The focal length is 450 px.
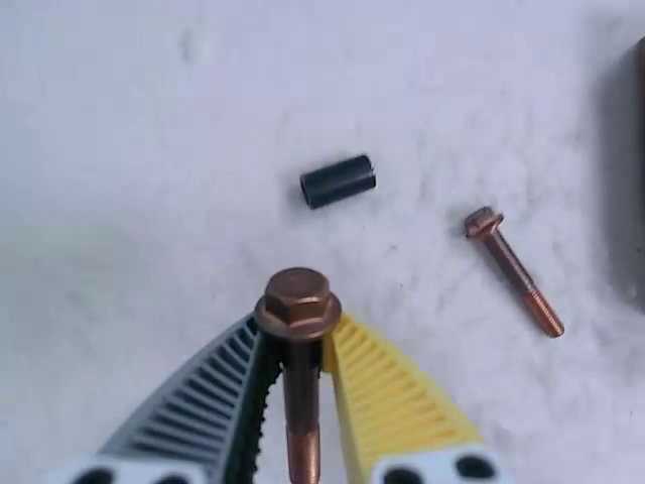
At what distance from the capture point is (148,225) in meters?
0.225

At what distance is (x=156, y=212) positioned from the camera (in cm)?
22.6

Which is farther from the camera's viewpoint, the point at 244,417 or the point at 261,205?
the point at 261,205

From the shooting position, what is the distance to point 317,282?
0.371 ft

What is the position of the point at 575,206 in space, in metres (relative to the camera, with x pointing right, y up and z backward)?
(0.131, 0.020, -0.238)

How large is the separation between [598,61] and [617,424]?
191 millimetres

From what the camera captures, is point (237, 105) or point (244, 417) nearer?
point (244, 417)

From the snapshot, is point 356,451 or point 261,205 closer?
point 356,451

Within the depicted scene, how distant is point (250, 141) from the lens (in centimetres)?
23.2

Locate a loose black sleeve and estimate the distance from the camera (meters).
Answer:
(338,182), 0.216 meters

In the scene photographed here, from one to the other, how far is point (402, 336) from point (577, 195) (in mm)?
119

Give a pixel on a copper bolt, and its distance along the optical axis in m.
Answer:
(297,304), 0.108 m

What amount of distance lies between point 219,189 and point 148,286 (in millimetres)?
59

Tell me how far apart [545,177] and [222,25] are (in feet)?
0.613

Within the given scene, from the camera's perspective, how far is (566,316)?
23.2 cm

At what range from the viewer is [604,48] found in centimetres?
24.8

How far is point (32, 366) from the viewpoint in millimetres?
214

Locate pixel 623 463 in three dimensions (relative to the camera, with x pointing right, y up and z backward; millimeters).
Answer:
(149, -109, -226)

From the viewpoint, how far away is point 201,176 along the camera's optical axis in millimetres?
229
